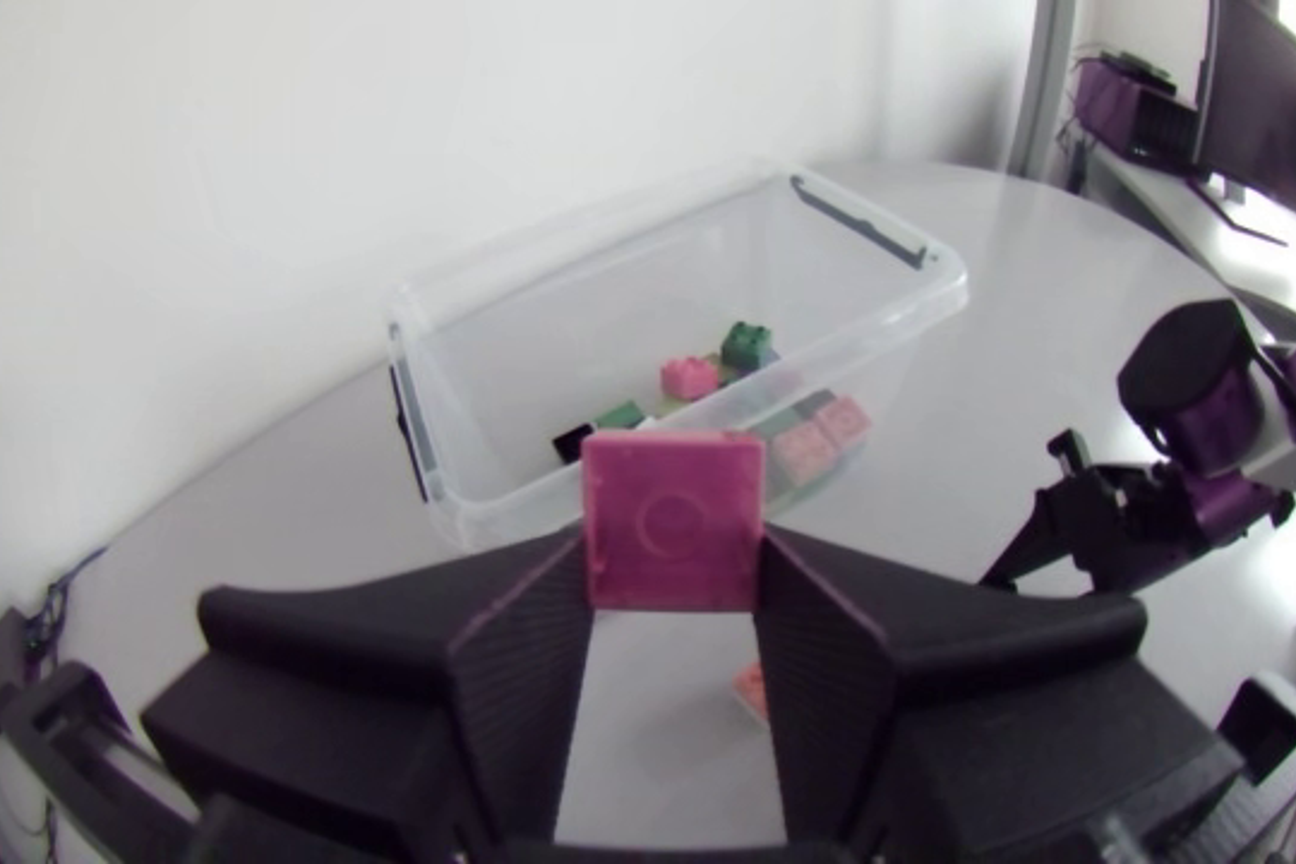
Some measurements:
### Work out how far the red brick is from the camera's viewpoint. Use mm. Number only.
90

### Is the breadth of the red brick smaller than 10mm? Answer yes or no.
no

